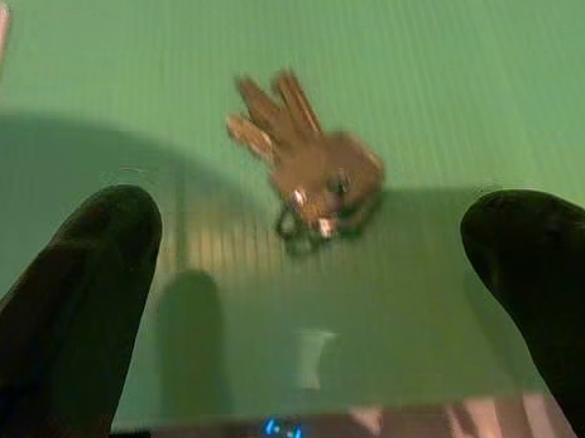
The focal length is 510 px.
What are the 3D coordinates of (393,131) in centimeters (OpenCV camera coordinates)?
(2.7, -2.4, 13.8)

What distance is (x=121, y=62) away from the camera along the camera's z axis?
0.488 ft

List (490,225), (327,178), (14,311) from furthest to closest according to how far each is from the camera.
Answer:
(327,178) > (490,225) > (14,311)

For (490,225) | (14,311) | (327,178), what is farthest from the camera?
(327,178)

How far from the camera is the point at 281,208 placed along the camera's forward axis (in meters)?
0.131

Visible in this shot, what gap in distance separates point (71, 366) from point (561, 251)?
0.235 feet

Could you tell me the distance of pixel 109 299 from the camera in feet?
0.246

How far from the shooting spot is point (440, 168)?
134mm

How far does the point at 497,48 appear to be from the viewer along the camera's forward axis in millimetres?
148

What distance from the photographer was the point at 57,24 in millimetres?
153

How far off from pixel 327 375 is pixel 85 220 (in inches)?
2.54

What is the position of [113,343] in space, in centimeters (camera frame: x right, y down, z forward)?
(-2.7, 1.9, 7.8)

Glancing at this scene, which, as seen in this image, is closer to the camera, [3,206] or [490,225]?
[490,225]

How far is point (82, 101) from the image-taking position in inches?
5.67

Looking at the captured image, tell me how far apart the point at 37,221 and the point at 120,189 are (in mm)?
47

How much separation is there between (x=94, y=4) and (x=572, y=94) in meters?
0.145

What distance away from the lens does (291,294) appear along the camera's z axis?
0.406 ft

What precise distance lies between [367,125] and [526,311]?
66 millimetres

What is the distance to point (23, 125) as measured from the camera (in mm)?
141

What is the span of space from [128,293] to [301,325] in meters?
0.049

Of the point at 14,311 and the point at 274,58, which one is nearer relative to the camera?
the point at 14,311

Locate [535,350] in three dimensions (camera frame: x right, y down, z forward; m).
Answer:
(0.042, 0.023, 0.091)

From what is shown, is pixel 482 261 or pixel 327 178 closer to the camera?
pixel 482 261
